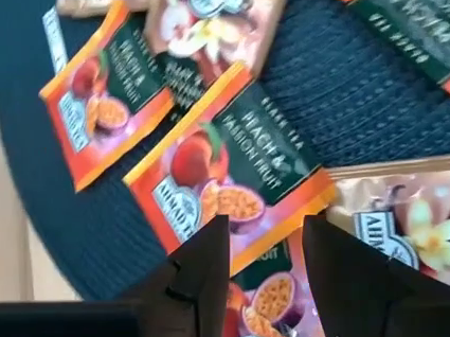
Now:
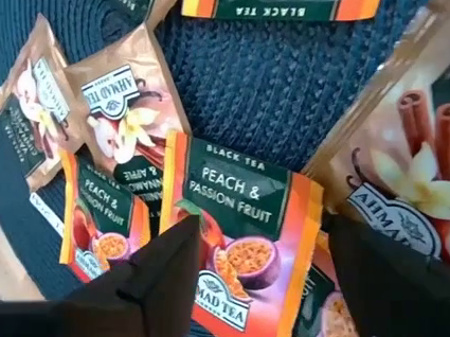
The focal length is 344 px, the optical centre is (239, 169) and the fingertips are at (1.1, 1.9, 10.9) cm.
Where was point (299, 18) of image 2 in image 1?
[415, 61]
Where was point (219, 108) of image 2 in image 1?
[293, 76]
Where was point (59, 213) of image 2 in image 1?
[70, 50]
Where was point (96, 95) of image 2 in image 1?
out of view
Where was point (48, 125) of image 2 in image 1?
out of view
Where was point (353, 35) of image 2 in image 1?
[441, 104]
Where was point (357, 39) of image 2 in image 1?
[441, 109]
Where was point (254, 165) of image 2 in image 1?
[293, 141]
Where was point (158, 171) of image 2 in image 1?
[202, 85]
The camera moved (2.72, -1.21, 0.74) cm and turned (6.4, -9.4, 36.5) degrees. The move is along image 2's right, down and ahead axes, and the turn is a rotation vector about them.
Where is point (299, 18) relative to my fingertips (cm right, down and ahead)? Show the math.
Match in image 1: (415, 61)
Lens distortion: small
Corrected for the turn = (415, 61) rotated by (-6.4, 9.4, -36.5) degrees = (384, -10)
Parallax in x = 384 - 299 = 85 px
Pixels from centre = 384 - 239 = 145 px
Depth = (focal length * move right - pixels from centre * move ahead) / parallax = (344 * 2.72 - 145 * 0.74) / 85 = (935.68 - 107.3) / 85 = 828.38 / 85 = 9.7 cm
Right of the camera = (x - centre x) * depth / focal length = (299 - 239) * 9.7 / 344 = 1.7 cm
Down from the camera = (y - centre y) * depth / focal length = (18 - 169) * 9.7 / 344 = -4.3 cm
From the fingertips = (right, down, depth) - fingertips = (1.7, -4.3, 9.7) - (1.1, 1.9, 10.9) = (0.6, -6.2, -1.2) cm
Between the fingers? no
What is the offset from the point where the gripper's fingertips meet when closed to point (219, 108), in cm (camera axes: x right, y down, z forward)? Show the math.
Match in image 1: (293, 76)
Lens distortion: small
Corrected for the turn = (293, 76) rotated by (-6.4, 9.4, -36.5) degrees = (292, 81)
Parallax in x = 292 - 219 = 73 px
Pixels from centre = 292 - 239 = 53 px
Depth = (focal length * move right - pixels from centre * move ahead) / parallax = (344 * 2.72 - 53 * 0.74) / 73 = (935.68 - 39.22) / 73 = 896.46 / 73 = 12.3 cm
Right of the camera = (x - centre x) * depth / focal length = (219 - 239) * 12.3 / 344 = -0.7 cm
Down from the camera = (y - centre y) * depth / focal length = (108 - 169) * 12.3 / 344 = -2.2 cm
From the fingertips = (right, down, depth) - fingertips = (-0.7, -2.2, 12.3) - (1.1, 1.9, 10.9) = (-1.8, -4.1, 1.4) cm
Between the fingers? no
